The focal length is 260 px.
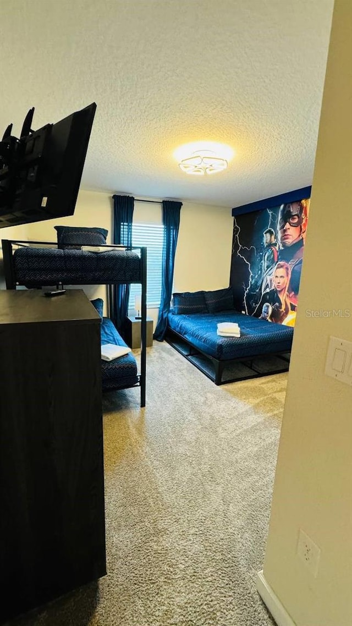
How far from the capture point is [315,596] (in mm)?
885

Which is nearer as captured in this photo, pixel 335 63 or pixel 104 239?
pixel 335 63

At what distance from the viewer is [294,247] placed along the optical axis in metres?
3.77

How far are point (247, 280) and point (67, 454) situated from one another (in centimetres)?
422

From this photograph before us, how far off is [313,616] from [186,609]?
0.51 m

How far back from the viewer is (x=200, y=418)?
241cm

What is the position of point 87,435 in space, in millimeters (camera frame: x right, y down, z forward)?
(-347, 481, 1019)

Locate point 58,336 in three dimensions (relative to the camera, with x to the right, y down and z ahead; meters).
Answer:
(-0.41, 0.08, 0.91)

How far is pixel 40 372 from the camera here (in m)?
0.91

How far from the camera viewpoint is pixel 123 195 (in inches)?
156

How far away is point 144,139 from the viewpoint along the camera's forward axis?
7.02ft

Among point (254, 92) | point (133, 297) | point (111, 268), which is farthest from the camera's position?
point (133, 297)

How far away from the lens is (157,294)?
180 inches

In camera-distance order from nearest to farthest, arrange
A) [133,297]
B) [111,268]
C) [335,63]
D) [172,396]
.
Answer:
[335,63] < [111,268] < [172,396] < [133,297]

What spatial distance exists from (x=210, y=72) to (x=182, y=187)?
2.26 m

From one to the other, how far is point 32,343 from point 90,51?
142 centimetres

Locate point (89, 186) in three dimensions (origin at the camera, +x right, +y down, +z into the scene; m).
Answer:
(-1.19, -1.74, 3.58)

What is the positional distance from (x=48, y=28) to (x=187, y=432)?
8.49 feet

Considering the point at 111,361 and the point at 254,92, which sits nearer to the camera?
the point at 254,92

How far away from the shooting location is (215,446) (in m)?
2.05

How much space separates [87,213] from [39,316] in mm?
3340

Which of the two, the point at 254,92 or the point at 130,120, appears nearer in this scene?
the point at 254,92

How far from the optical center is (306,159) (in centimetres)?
248
